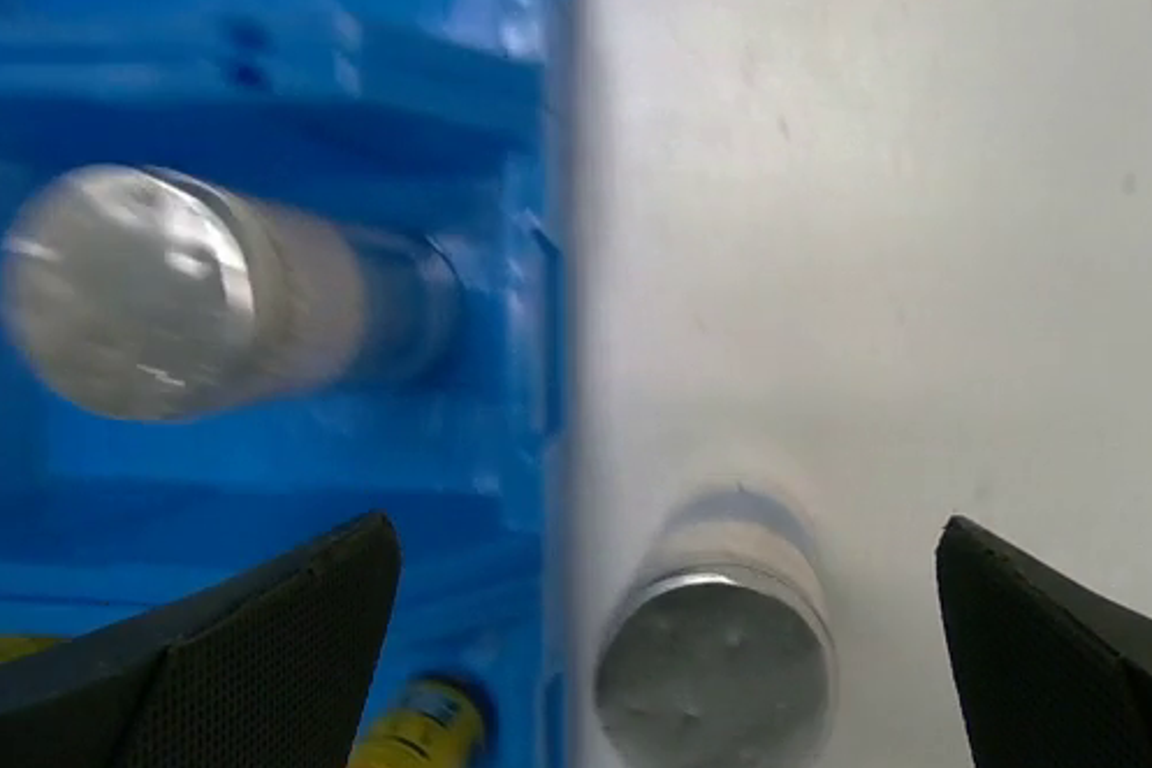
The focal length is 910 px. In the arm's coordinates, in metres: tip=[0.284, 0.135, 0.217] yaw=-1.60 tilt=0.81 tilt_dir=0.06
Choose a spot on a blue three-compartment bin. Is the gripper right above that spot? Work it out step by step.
Blue three-compartment bin: pixel (327, 38)
Where the gripper would land: (737, 436)
Offset right in the picture ≈ -0.102 m
Offset up in the picture ≈ 0.113 m
Picture right, in the arm's axes = (cos(yaw), sin(yaw)) = (cos(-1.60), sin(-1.60)) = (-0.029, -1.000)
Picture up, in the arm's axes = (-sin(yaw), cos(yaw)) = (1.000, -0.029)
Move = offset right · picture right + offset up · picture up = -0.102 · (-0.029, -1.000) + 0.113 · (1.000, -0.029) = (0.116, 0.099) m
Goal = tip + move = (0.284, 0.135) + (0.116, 0.099) = (0.400, 0.234) m
Length of the move = √(0.116² + 0.099²) = 0.153 m
Lined up (within 0.02 m)? 0.153 ≥ 0.02, so no
